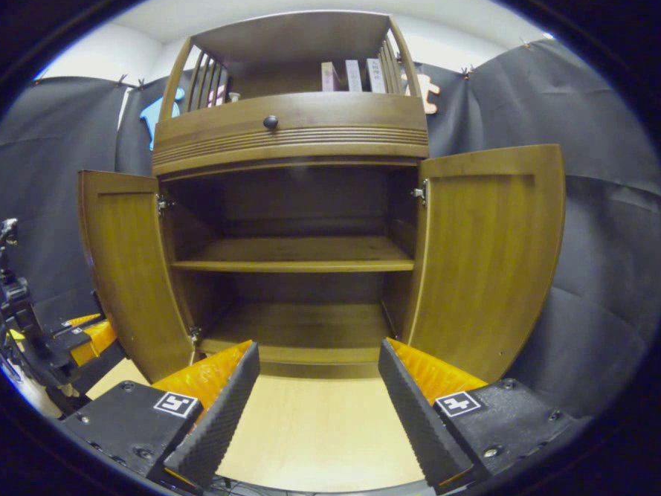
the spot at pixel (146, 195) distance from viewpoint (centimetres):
37
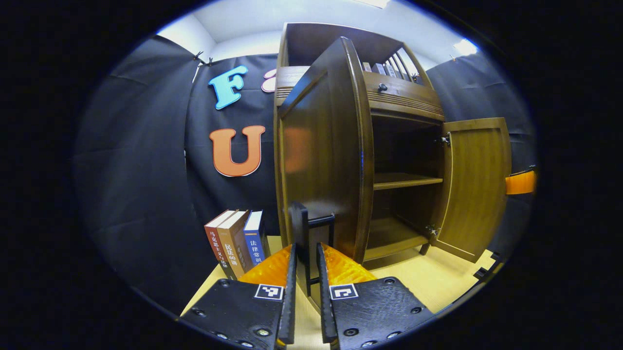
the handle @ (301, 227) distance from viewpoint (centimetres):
12
